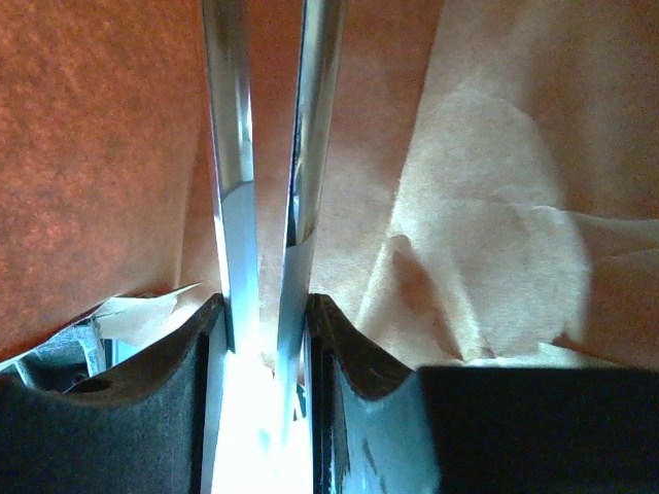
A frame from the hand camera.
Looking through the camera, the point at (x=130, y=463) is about 58 mm away.
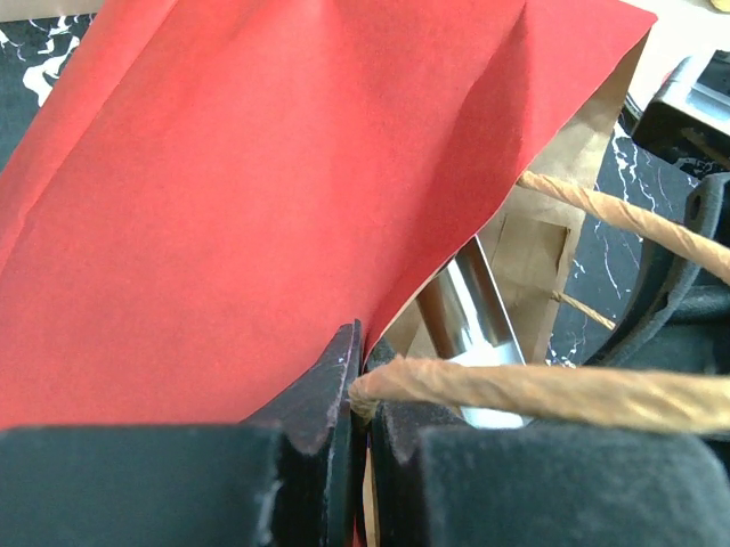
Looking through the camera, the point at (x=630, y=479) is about 31 mm away.
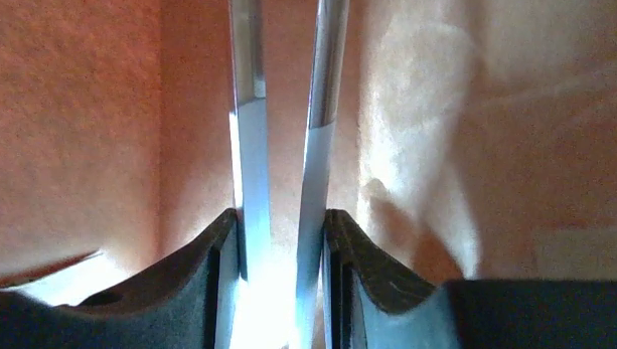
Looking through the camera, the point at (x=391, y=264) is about 94 mm away.
